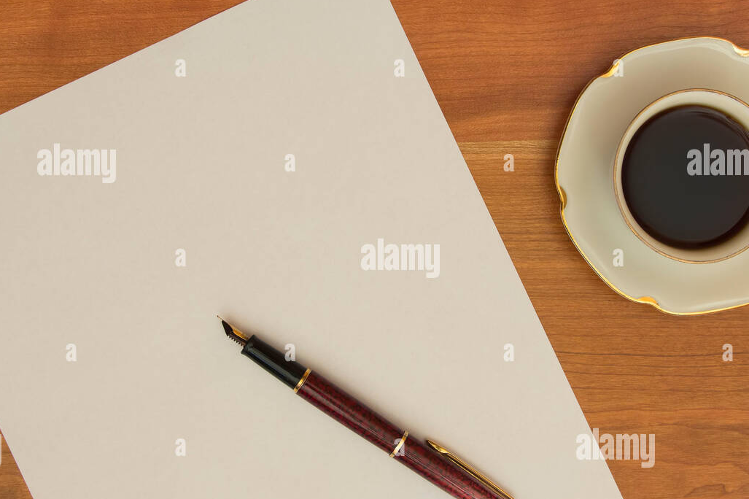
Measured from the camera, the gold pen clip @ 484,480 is 30 centimeters away.
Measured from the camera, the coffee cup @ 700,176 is 27 centimeters away.
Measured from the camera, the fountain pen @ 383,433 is 29 centimeters away.
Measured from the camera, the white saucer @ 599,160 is 28 centimeters away.
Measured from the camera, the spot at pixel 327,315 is 30 centimeters away.
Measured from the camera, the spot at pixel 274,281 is 31 centimeters away.
